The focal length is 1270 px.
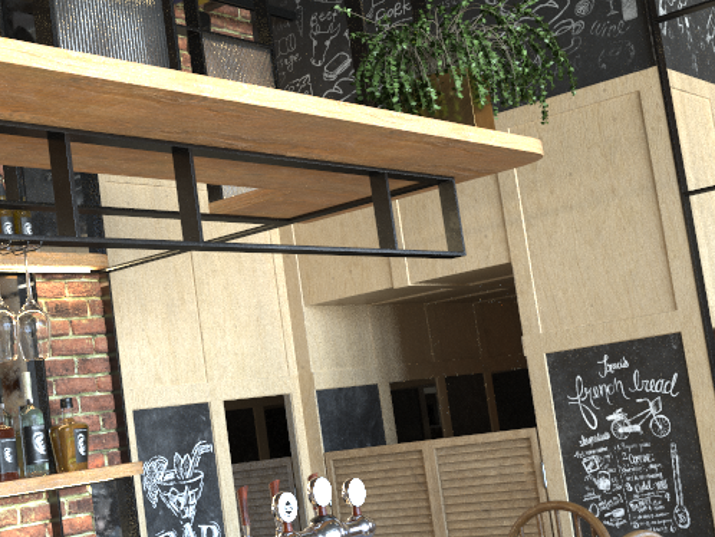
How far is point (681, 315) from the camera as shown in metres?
4.19

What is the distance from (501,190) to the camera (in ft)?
15.0

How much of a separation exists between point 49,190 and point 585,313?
1879mm

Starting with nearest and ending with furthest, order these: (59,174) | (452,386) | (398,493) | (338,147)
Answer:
(59,174) < (338,147) < (398,493) < (452,386)

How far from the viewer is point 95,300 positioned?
432cm

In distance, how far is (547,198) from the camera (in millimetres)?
4484

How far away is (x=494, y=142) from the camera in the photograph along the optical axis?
125 inches

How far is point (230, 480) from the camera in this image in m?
4.69

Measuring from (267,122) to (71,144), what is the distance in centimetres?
40

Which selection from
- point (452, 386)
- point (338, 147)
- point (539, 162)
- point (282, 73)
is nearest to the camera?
point (338, 147)

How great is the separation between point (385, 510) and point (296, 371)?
2.20 ft

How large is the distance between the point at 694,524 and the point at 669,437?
0.29 metres

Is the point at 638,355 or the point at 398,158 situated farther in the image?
the point at 638,355

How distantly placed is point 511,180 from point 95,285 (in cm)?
152

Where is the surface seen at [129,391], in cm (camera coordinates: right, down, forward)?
(-79, 43, 436)

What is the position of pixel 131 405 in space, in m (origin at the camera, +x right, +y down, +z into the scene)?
(-0.78, 0.48, 4.35)

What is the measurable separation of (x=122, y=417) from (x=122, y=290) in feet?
1.50

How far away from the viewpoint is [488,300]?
20.1 ft

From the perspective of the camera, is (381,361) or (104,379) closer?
(104,379)

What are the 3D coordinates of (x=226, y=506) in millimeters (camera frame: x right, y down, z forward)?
(-484, 877, 4643)

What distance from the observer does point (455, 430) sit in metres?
5.86

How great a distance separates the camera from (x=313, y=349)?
5.12 metres

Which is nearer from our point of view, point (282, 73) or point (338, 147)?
point (338, 147)
